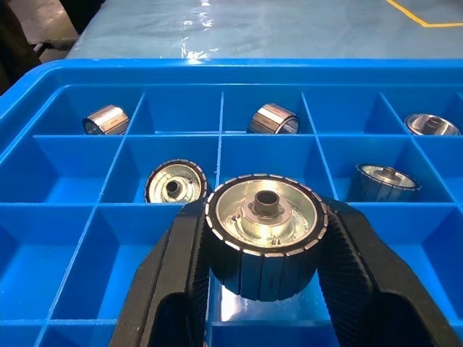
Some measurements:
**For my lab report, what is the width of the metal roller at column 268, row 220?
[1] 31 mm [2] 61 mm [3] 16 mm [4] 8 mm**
1

